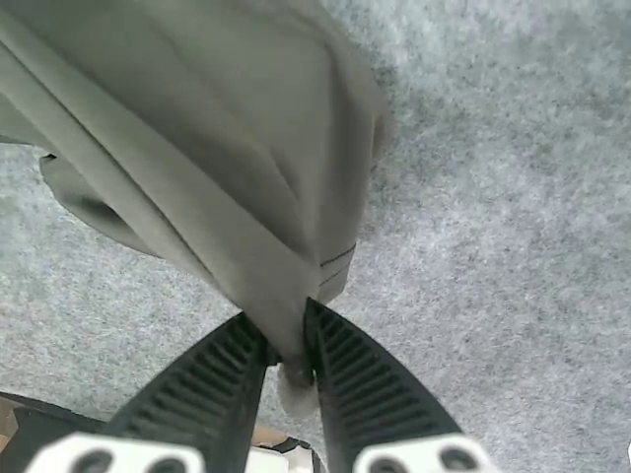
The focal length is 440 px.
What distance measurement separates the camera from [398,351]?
0.782 feet

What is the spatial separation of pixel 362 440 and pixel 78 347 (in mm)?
218

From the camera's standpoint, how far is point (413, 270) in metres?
0.214

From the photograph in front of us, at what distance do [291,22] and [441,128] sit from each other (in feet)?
0.234

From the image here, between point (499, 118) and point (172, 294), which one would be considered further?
point (172, 294)

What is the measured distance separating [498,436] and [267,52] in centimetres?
24.9

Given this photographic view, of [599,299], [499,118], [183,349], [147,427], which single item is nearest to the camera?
[147,427]

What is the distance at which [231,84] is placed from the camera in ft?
0.504

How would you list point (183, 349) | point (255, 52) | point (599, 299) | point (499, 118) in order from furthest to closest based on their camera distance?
1. point (183, 349)
2. point (599, 299)
3. point (499, 118)
4. point (255, 52)

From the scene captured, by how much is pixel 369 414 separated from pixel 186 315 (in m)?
0.165

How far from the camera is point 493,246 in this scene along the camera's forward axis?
8.13 inches

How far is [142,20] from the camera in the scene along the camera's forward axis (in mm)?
148

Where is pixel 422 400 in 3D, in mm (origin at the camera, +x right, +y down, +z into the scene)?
(20, 33, 90)

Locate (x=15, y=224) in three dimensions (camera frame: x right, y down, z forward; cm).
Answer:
(-14.5, -0.6, 20.8)

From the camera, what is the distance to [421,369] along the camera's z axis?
0.801 feet

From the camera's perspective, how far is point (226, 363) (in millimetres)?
102

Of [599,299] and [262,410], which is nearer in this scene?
[599,299]

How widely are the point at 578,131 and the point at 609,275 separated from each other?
76 mm

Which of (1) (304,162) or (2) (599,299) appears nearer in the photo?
(1) (304,162)

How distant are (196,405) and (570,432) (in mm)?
261

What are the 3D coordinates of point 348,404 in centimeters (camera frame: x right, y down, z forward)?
(0.5, 3.4, 9.1)

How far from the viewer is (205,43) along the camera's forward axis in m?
0.151

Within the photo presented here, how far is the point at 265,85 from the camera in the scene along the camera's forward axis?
0.156m
